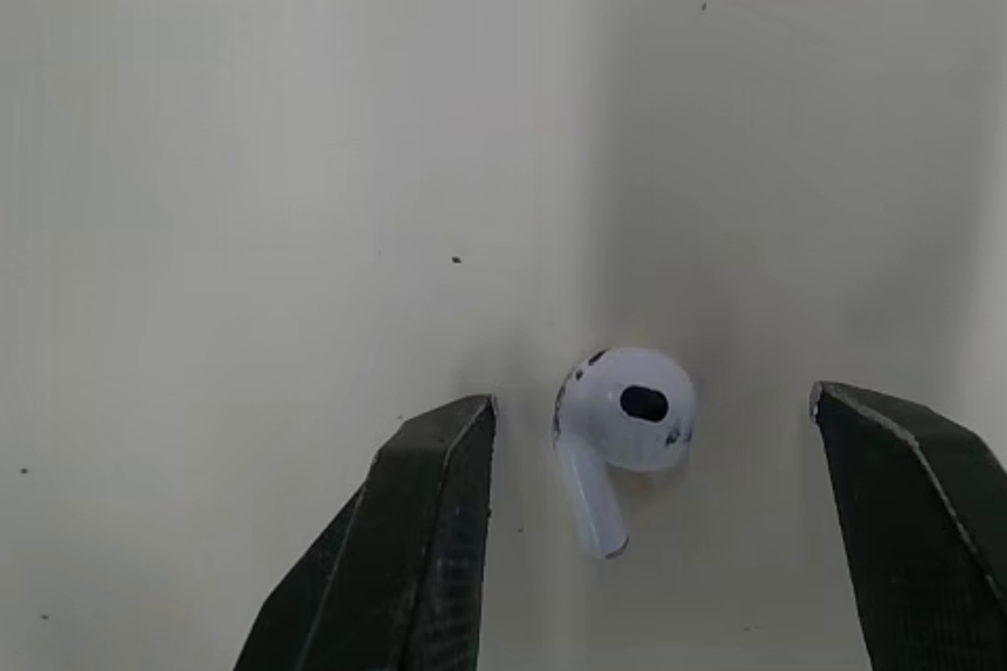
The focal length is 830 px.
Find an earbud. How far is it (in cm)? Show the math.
Pixel: (627, 398)
Edge pixels: (571, 500), (663, 356)
Span in pixels = √((663 − 571)² + (500 − 356)²) = 171 px
Physical span ≈ 2.2 cm
Distance = focal length × physical span ÷ span in pixels = 830 × 2.2 ÷ 171 = 10.7 cm
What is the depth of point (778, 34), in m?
0.095
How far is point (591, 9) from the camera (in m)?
0.094
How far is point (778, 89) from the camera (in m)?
0.097
